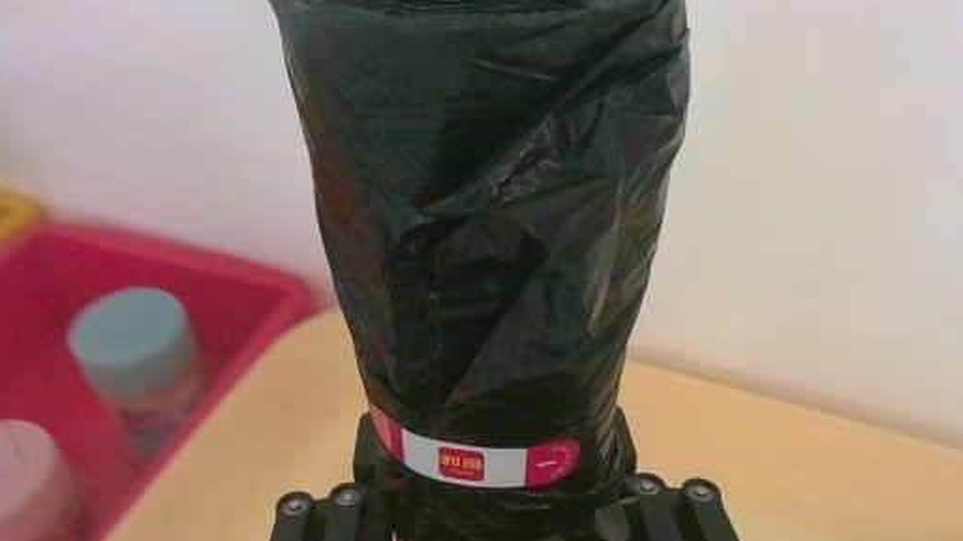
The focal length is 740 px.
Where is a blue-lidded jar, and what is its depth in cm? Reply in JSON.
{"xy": [132, 340], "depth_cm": 32.0}
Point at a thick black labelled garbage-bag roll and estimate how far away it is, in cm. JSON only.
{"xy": [490, 74], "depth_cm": 8.1}
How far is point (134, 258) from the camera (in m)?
0.39
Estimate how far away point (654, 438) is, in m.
0.33
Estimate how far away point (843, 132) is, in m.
0.24
